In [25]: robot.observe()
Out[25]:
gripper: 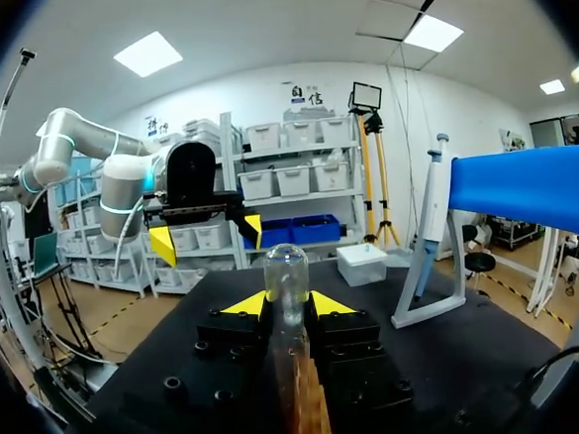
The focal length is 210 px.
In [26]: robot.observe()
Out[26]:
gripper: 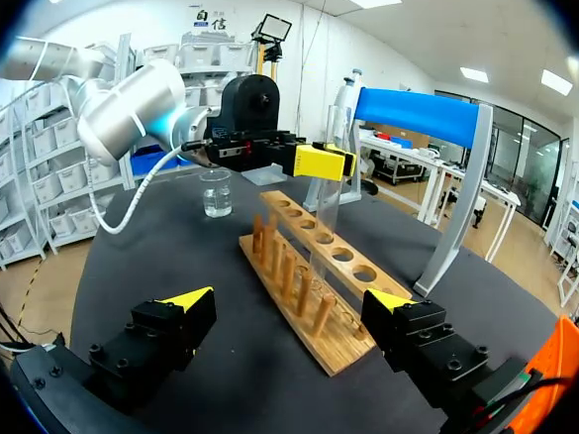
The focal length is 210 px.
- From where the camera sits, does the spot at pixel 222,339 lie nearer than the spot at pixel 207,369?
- No
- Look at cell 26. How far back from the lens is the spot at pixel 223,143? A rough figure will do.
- 0.2 meters
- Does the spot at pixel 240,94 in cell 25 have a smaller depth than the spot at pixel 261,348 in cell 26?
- No
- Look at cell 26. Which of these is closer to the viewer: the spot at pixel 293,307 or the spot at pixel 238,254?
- The spot at pixel 293,307
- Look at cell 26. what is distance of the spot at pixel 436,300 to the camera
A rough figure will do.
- 0.2 meters
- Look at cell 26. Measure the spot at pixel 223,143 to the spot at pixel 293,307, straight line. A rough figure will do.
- 0.2 meters
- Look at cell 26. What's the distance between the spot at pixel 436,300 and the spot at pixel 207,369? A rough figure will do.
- 0.3 meters
